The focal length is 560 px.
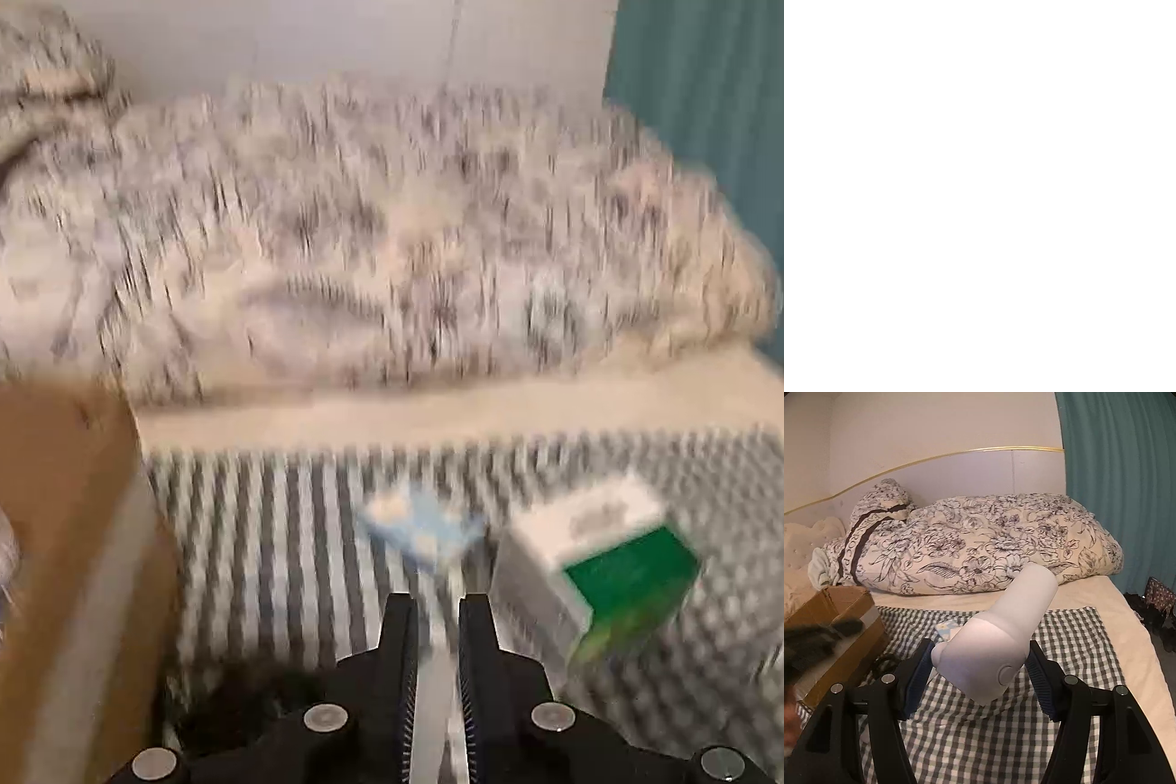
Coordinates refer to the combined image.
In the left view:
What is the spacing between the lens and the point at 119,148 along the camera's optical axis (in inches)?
20.10

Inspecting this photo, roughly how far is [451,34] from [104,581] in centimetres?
116.2

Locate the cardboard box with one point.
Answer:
(34, 484)

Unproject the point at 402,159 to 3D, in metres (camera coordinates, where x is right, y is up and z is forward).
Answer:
(0.008, 0.284, 0.636)

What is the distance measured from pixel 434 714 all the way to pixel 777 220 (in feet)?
5.191

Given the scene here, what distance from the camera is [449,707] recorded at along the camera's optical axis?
0.259m

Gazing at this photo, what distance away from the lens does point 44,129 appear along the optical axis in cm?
48.5

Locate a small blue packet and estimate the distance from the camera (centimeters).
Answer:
(421,525), 35.2 centimeters

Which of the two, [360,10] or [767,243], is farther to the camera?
[767,243]

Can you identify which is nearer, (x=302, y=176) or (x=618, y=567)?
(x=618, y=567)

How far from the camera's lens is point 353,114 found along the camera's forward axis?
0.637 metres

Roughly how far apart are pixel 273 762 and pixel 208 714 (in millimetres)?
224

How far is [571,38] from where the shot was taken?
38.57 inches

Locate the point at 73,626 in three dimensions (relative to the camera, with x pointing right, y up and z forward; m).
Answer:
(-0.116, -0.078, 0.162)

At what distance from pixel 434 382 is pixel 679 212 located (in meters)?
0.401

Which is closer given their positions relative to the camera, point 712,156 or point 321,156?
point 321,156

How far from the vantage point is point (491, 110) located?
69.6 centimetres

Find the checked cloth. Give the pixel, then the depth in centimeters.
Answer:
[772, 718], 22.9 centimeters

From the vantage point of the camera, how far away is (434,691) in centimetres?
26.9

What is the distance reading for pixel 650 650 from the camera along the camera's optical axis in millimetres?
287
